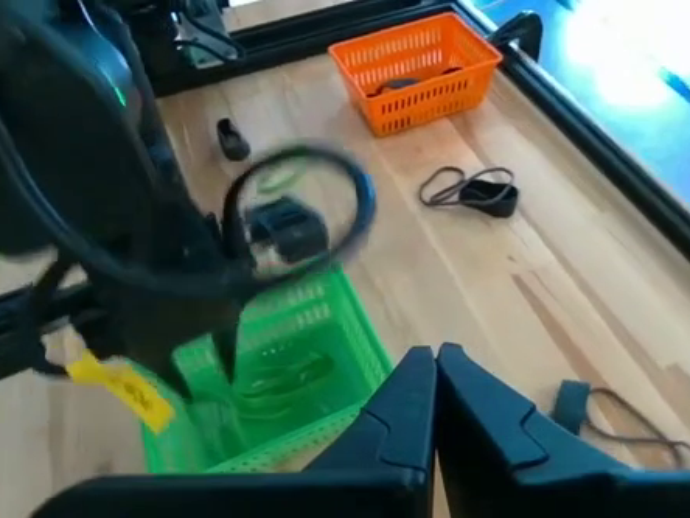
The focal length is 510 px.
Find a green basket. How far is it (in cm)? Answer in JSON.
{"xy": [313, 364], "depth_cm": 37.0}
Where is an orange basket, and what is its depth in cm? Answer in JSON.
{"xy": [428, 53], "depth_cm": 58.0}
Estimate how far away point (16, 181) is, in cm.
14.3
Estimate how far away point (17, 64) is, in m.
0.134
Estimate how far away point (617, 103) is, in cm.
191.4
